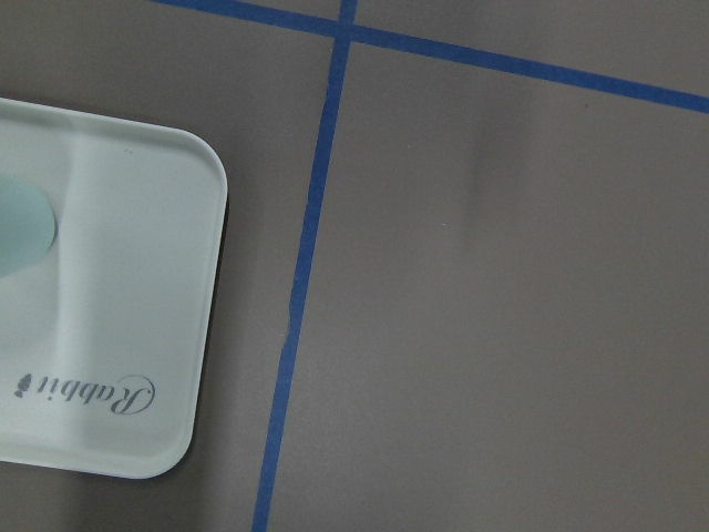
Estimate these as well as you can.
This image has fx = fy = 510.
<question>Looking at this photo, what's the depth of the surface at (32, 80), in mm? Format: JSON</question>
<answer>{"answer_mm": 313}</answer>
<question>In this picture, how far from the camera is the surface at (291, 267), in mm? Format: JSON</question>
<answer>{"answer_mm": 334}</answer>
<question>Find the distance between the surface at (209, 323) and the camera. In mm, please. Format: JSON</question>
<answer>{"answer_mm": 334}</answer>
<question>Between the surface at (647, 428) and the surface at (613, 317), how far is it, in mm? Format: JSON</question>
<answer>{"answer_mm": 86}</answer>
